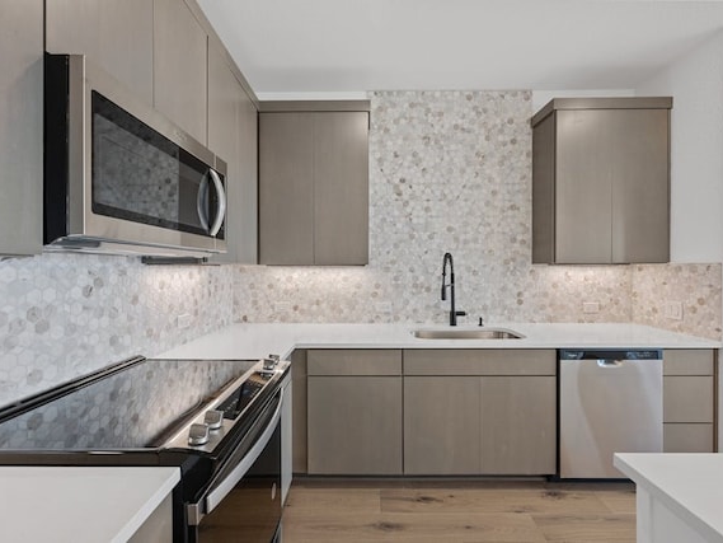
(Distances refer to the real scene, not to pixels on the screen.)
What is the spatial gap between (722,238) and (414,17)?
187cm

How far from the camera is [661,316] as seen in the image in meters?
3.28

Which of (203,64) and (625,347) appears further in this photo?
(625,347)

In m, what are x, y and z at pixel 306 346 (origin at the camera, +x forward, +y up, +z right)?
(2.90, -0.40, -0.29)

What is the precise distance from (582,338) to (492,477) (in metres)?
0.92

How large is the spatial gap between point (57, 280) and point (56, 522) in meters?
1.06

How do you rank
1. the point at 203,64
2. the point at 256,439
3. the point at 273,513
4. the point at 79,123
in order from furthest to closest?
the point at 203,64 → the point at 273,513 → the point at 256,439 → the point at 79,123

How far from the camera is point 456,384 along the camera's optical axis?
291 cm

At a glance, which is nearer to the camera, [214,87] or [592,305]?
[214,87]

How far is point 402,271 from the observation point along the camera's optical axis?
11.8ft

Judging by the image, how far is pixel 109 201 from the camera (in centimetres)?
119

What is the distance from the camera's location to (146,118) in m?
1.38

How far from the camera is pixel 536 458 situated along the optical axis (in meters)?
2.91

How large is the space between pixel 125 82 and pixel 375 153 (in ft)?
7.43

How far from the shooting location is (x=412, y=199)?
141 inches

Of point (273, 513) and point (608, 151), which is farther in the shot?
point (608, 151)

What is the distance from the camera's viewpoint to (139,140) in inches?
53.0

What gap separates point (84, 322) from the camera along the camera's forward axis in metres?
1.82

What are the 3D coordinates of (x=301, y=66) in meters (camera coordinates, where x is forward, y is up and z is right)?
(3.13, 1.19, -0.35)

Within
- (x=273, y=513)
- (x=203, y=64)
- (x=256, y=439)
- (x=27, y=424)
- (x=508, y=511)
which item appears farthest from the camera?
(x=508, y=511)

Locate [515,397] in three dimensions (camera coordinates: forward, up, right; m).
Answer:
(2.90, -0.68, 0.83)

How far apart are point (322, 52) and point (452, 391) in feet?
6.45

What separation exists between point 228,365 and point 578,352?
1856mm
